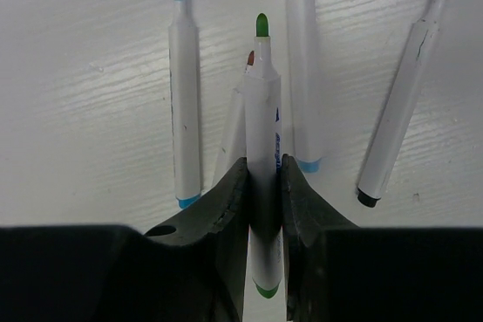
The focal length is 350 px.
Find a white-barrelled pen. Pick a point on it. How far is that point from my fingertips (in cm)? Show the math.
Where the fingertips would meet: pixel (266, 165), depth ≈ 14.9 cm
White-barrelled pen: pixel (419, 48), depth ≈ 16.2 cm
Ahead = object depth − fingertip depth = 16.2 − 14.9 = 1.3 cm
Right of the fingertips ≈ 7.2 cm
Down from the fingertips ≈ -5.3 cm
Distance = √(ahead² + right² + down²) = √(1.3² + 7.2² + (-5.3)²) = 9.0 cm
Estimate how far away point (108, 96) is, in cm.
17.5
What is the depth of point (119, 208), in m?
0.187
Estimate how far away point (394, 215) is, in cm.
18.3
